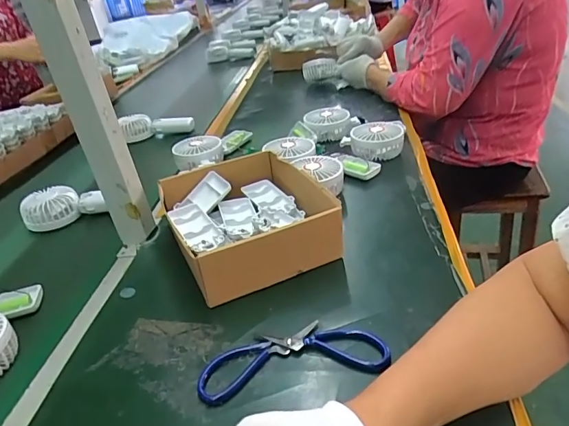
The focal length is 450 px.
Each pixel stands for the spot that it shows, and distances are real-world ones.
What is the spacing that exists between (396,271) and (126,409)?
30.9cm

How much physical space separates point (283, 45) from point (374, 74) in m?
0.389

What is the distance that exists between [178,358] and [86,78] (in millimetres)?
316

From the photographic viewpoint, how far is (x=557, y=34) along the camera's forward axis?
828mm

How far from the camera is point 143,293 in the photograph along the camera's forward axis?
1.701 ft

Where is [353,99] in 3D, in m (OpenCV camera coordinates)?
(0.156, -0.255, 1.005)

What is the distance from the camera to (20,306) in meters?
0.532

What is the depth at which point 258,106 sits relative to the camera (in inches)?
41.39

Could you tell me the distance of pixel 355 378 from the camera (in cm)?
38.7

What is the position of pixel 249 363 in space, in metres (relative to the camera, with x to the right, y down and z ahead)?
(-0.032, 0.139, 0.412)

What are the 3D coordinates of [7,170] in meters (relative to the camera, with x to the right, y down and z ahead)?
(-0.533, -0.083, 0.858)

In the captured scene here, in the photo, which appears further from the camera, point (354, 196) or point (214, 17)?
point (214, 17)

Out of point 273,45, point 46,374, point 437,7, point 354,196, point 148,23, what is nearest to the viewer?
point 46,374

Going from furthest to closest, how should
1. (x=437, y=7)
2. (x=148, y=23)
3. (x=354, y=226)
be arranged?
(x=148, y=23) > (x=437, y=7) > (x=354, y=226)

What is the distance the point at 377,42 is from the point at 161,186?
0.805m

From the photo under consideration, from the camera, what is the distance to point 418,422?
29.5 cm

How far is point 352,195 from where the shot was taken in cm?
65.8

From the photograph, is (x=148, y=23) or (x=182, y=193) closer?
(x=182, y=193)

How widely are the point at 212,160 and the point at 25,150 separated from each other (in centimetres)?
41.3

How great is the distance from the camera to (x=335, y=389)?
382 millimetres

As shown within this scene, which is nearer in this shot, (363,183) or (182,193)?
(182,193)

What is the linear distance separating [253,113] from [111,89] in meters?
0.591

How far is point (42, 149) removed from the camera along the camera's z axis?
3.073 ft
